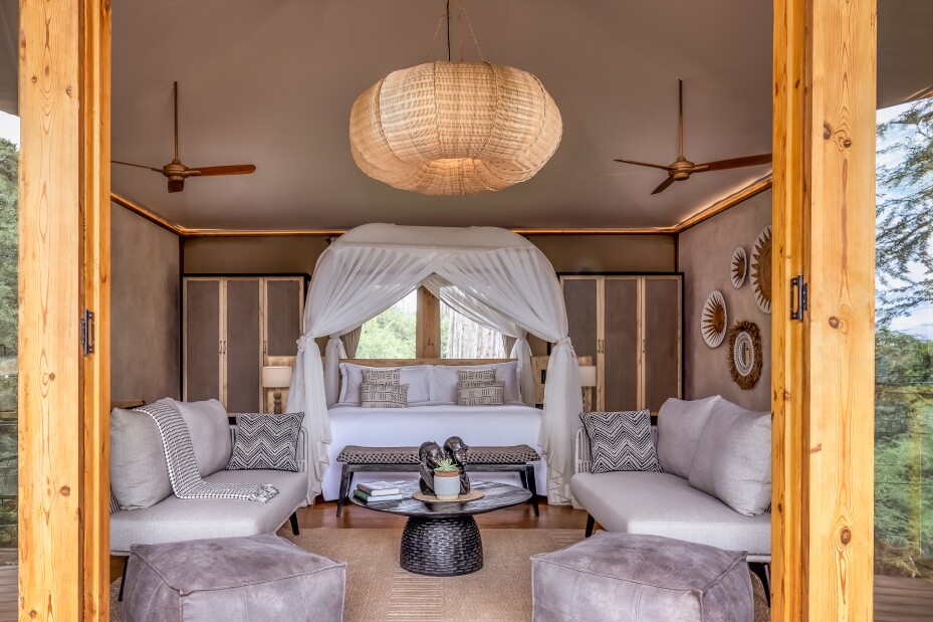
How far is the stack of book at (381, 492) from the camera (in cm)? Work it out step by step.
Endpoints: (355, 498), (410, 493)
Real size ~ 28.8 cm
Size in pixels = sqrt((410 - 355)**2 + (498 - 493)**2) = 55 px
Focal length ~ 720 px
Distance from the camera = focal length * real size / size in pixels = 720 * 28.8 / 55 = 377.0 cm
